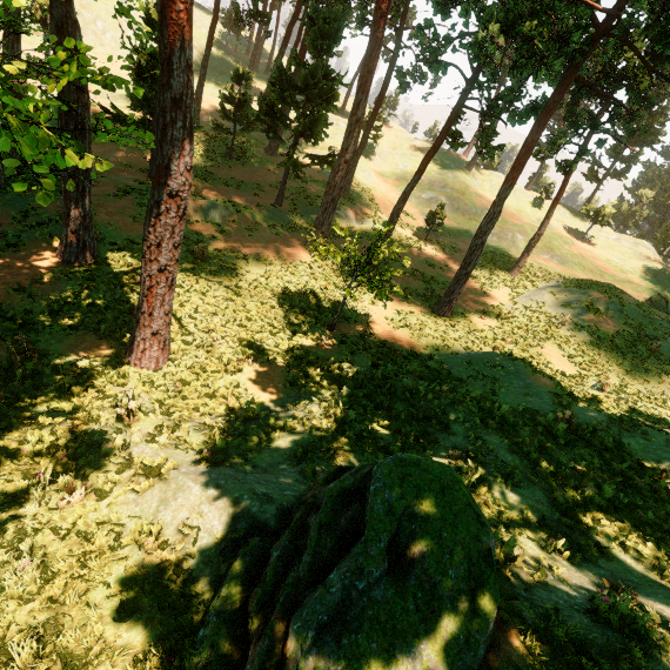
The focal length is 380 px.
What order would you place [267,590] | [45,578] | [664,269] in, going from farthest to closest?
1. [664,269]
2. [45,578]
3. [267,590]

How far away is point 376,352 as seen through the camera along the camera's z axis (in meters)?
15.8

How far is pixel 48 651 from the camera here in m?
4.92

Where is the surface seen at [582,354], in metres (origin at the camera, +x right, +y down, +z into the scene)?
(13.88, 1.07, 20.50)

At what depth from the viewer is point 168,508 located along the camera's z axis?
6725 mm

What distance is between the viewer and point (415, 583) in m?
4.72

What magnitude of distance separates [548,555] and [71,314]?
1500 centimetres

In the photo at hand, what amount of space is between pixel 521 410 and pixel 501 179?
51508mm

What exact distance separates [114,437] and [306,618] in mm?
5595

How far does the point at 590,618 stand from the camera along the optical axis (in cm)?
541

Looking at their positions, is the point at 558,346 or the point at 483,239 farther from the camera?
the point at 558,346

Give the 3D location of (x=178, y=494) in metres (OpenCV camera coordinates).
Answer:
(-2.78, 2.83, 6.89)

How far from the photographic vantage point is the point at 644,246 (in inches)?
1914

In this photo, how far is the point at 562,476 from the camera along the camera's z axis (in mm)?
9173

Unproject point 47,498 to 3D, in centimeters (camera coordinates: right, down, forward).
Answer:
(-501, 286, 687)

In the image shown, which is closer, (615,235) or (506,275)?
(506,275)

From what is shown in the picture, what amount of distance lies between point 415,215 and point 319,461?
33120 millimetres

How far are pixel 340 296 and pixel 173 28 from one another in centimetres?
1372

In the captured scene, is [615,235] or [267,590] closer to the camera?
[267,590]

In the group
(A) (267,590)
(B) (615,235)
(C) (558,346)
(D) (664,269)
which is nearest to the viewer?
(A) (267,590)

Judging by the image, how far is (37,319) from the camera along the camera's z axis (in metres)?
12.4

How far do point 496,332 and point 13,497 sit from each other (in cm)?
2076

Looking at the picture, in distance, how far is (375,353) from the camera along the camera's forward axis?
15.7m
